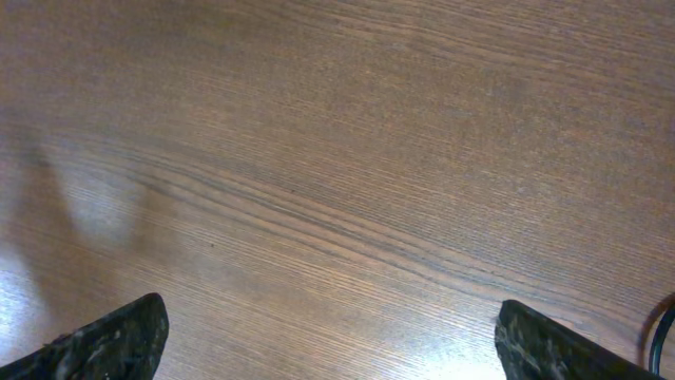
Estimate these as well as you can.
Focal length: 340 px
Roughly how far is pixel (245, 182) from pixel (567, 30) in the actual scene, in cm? 27.3 cm
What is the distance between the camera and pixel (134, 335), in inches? 3.1 in
